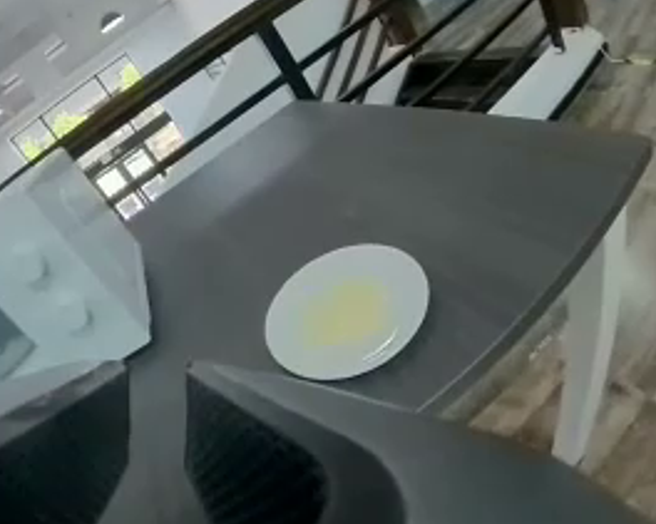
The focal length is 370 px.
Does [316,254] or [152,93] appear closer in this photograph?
[316,254]

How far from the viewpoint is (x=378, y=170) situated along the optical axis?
0.553 m

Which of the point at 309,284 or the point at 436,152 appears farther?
the point at 436,152

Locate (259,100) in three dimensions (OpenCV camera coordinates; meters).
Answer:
(-0.182, -0.485, 1.072)

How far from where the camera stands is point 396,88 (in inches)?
117.13

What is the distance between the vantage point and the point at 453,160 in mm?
490

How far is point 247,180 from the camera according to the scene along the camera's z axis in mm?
743

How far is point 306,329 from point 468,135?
13.10 inches

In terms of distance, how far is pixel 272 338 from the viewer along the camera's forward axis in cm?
38.4

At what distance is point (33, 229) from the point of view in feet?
0.990

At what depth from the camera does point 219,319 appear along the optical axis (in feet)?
1.483

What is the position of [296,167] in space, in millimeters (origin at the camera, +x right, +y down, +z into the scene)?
(-50, -168, 678)

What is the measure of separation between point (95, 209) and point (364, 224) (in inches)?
15.75

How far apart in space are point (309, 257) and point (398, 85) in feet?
9.604

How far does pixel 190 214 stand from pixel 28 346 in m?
0.408

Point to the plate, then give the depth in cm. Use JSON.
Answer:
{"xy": [344, 309], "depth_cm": 38.8}

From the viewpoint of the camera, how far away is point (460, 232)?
401mm
